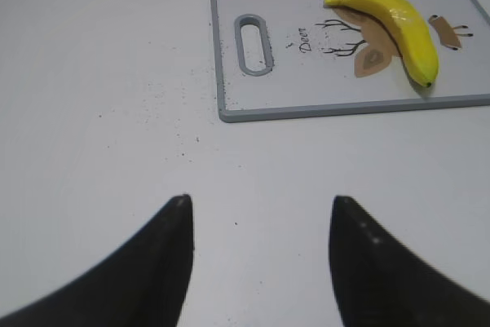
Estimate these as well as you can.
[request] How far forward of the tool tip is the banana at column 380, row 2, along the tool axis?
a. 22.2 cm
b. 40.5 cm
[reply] b.
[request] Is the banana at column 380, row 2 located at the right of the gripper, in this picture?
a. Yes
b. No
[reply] a.
